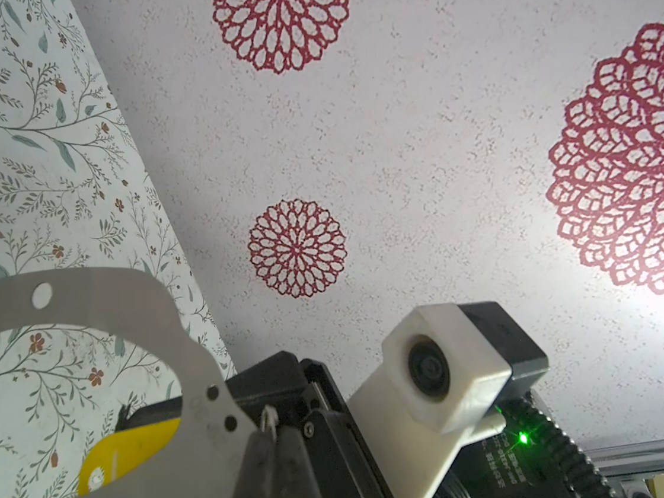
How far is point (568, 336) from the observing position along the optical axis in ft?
2.407

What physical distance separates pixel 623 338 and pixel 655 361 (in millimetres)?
65

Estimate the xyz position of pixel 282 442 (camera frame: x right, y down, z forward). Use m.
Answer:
(-0.012, 0.039, 0.088)

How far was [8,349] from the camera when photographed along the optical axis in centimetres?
30.2

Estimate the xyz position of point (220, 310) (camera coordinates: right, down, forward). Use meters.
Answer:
(-0.217, 0.108, 0.738)

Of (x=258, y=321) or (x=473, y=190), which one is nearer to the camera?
(x=473, y=190)

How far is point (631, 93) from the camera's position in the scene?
0.597 metres

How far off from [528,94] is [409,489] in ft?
1.915

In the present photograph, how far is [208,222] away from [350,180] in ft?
0.833

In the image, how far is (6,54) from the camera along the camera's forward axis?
366mm

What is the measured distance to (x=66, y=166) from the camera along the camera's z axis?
41.3cm

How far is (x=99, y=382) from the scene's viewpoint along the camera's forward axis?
0.389 metres

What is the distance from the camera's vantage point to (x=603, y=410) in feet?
2.567

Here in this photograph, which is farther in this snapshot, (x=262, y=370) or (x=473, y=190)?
(x=473, y=190)

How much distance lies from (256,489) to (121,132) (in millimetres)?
580

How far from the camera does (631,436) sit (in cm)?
80.1

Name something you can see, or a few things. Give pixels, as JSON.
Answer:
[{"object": "yellow key", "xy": [125, 457]}]

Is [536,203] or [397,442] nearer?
[397,442]
